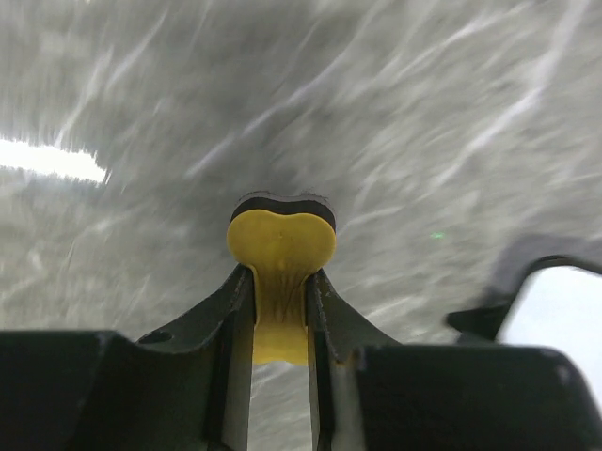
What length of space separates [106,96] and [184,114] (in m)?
0.03

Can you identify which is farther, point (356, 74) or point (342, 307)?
point (356, 74)

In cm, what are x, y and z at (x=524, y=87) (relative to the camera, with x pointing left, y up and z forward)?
(-11.5, 7.1, 18.5)

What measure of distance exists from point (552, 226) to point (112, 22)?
0.900 feet

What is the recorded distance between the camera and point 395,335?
0.811 feet

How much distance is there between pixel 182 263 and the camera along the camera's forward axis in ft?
0.56

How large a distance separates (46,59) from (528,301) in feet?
0.90

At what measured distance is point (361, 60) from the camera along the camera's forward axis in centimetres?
15.3

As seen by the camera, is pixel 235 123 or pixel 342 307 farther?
pixel 235 123

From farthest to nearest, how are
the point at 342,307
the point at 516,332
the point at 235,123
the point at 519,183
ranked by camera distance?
the point at 516,332
the point at 519,183
the point at 235,123
the point at 342,307

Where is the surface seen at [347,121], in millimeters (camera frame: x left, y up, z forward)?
(-21, 47, 163)

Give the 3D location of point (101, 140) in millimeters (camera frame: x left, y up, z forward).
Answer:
(74, 32, 135)

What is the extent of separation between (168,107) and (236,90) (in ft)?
0.09

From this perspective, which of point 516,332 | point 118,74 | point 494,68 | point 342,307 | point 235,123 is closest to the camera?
point 342,307

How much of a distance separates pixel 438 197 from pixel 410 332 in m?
0.10

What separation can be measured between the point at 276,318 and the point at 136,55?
0.11m

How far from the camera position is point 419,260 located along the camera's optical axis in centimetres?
22.0

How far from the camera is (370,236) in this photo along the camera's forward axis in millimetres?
199

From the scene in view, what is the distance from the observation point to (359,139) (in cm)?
16.9

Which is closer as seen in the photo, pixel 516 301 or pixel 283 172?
pixel 283 172

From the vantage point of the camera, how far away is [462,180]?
0.20m

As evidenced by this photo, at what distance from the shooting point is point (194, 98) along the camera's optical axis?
139 mm

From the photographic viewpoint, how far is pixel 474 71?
0.564ft
